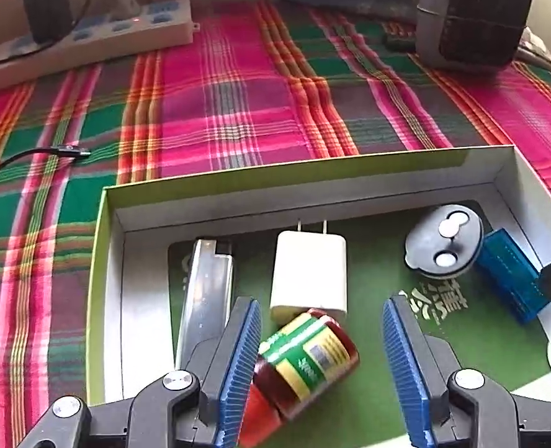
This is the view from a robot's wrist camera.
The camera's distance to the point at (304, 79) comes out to 28.9 centimetres.
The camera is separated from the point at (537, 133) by 27.8 centimetres.
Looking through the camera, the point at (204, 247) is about 18.4 centimetres away.
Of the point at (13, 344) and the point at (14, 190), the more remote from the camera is the point at (14, 190).
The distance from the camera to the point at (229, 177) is 18.7 centimetres.
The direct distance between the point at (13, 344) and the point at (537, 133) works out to 41.8 centimetres.
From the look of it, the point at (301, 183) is 19.8 centimetres from the camera.
